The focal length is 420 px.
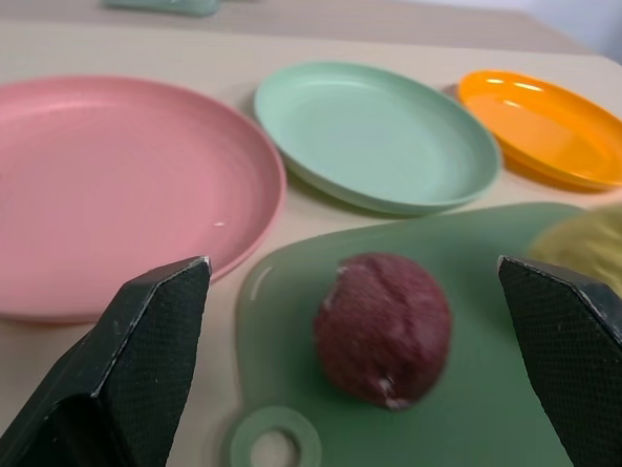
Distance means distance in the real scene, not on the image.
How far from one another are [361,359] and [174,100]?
23.0 centimetres

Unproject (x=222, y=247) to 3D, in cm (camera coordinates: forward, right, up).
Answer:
(21.7, -4.6, -0.7)

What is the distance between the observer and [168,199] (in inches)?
9.43

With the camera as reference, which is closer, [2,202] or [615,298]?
[615,298]

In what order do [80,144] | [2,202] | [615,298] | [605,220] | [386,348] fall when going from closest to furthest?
1. [615,298]
2. [386,348]
3. [605,220]
4. [2,202]
5. [80,144]

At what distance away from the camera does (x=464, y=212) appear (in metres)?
0.288

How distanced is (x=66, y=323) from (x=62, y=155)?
0.394 ft

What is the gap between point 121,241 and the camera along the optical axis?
21.1 cm

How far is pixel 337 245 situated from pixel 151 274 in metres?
0.166

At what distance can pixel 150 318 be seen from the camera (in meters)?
0.069

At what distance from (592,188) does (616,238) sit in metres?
0.202

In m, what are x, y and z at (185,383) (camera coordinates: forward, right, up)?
(0.084, -0.025, -0.030)

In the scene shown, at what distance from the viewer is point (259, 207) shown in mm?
241

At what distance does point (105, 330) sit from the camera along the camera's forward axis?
0.065 m

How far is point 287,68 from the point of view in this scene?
0.351m

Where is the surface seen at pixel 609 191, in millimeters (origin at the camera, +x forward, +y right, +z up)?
(355, 262, 37)

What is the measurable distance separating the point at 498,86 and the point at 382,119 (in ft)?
0.598

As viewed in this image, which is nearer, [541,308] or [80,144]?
[541,308]

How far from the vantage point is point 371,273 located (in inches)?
6.33

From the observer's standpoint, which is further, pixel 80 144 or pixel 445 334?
pixel 80 144

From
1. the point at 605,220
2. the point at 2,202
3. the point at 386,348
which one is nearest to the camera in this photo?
the point at 386,348

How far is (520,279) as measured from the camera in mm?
92

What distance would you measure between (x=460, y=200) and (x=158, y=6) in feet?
1.263
